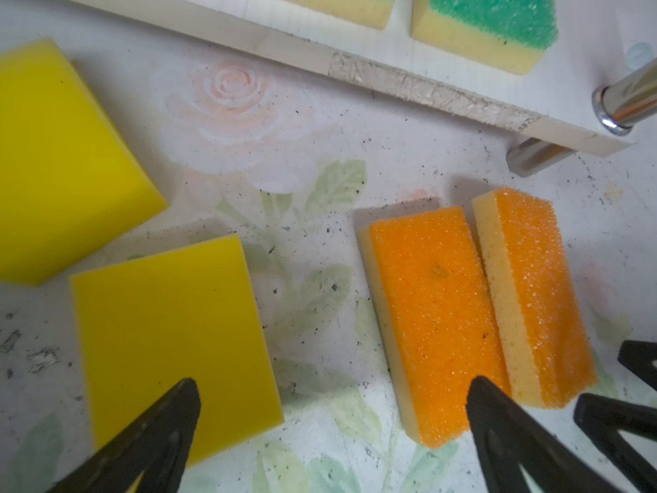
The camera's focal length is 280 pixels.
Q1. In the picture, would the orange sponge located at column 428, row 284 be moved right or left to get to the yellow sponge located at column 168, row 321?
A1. Left

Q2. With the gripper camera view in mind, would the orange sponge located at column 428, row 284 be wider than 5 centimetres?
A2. Yes

